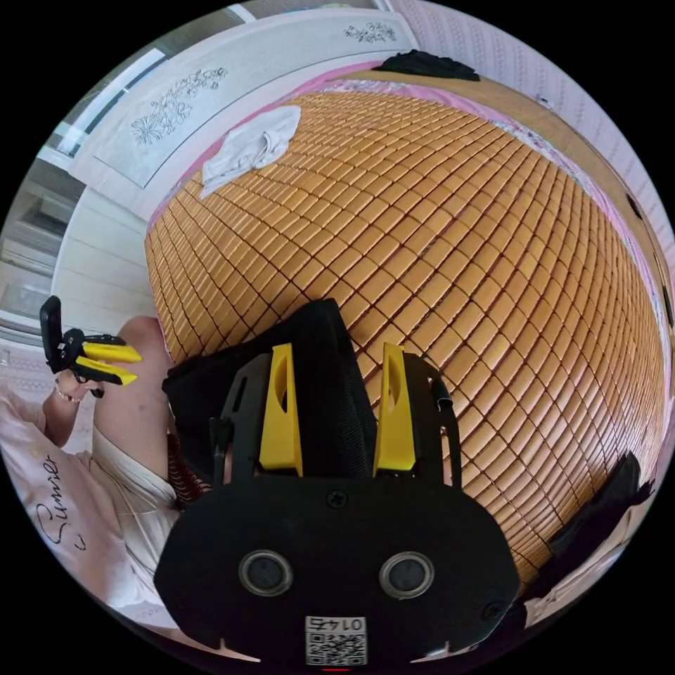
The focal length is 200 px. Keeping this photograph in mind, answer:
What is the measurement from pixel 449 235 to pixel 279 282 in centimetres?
22.4

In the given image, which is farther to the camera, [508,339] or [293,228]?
[293,228]

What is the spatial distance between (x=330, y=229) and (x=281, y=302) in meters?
0.117

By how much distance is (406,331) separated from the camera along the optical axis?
0.647 feet

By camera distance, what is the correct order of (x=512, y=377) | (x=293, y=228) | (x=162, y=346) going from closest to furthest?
(x=512, y=377) < (x=293, y=228) < (x=162, y=346)

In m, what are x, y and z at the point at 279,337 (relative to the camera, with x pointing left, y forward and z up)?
(0.065, 0.220, 0.009)

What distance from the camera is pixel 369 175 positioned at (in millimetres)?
231

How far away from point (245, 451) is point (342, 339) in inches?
6.14

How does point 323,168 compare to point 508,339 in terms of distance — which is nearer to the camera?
point 508,339

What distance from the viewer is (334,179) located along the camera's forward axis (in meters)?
0.247

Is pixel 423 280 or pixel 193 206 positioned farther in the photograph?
pixel 193 206

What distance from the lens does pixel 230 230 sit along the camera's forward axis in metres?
0.291

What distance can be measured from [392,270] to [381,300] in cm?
3.9

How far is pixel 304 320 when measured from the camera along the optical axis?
21.3 centimetres

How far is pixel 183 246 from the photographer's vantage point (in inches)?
13.42

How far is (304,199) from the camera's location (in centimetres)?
25.8

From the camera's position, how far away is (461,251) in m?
0.190

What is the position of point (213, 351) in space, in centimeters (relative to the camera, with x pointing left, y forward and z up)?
(18.4, 26.1, -1.1)

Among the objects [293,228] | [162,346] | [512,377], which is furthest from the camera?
[162,346]

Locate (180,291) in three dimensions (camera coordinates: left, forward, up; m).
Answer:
(0.315, 0.315, 0.107)

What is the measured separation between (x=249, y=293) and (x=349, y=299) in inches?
5.63

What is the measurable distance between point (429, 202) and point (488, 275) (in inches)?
4.85

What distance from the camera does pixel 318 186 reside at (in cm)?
25.3
